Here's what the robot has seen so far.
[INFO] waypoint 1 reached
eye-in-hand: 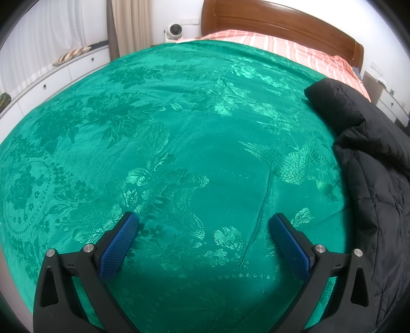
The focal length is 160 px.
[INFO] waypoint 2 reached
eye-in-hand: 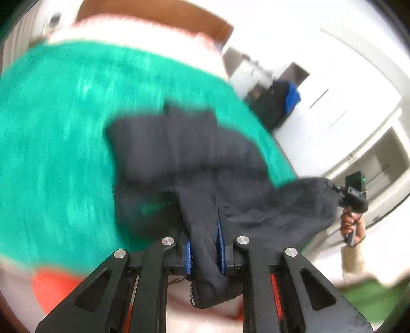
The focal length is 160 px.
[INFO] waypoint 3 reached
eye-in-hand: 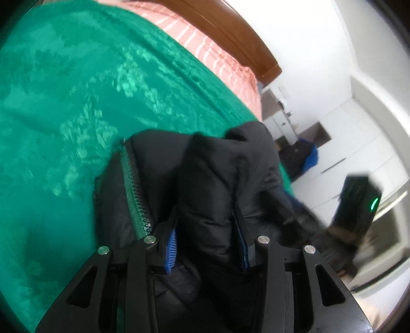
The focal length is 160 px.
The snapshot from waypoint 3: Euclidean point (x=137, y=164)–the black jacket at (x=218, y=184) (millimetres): 70
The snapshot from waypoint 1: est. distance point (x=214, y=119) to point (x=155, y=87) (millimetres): 125
